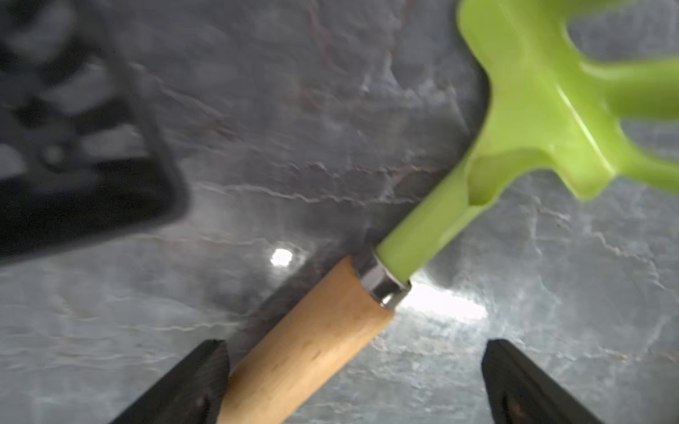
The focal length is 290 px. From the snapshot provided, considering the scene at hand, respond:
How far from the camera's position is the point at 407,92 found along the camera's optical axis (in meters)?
0.08

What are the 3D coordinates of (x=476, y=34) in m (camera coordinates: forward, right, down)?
(0.071, 0.035, -0.043)

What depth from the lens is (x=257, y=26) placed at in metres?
0.07

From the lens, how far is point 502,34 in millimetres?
70

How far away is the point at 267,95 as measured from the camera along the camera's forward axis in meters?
0.08

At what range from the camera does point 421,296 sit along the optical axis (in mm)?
110

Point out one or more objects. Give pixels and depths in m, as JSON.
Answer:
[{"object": "table", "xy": [292, 73], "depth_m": 0.078}, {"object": "rake", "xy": [424, 233], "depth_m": 0.082}, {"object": "wooden handle", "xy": [305, 356], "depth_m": 0.087}]

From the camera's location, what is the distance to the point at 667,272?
10.9 cm

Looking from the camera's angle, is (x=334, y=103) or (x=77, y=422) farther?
(x=77, y=422)

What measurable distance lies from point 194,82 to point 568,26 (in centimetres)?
10.4

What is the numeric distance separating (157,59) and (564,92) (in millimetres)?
109

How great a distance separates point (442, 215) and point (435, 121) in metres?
0.03

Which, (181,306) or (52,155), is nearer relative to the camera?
(52,155)

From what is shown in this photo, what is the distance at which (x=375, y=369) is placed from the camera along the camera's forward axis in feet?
0.41

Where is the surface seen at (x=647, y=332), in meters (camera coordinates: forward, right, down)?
(0.121, 0.132, 0.048)

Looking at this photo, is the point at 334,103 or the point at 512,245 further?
the point at 512,245

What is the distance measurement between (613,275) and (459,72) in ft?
0.32

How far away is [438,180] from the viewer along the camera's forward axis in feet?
0.30
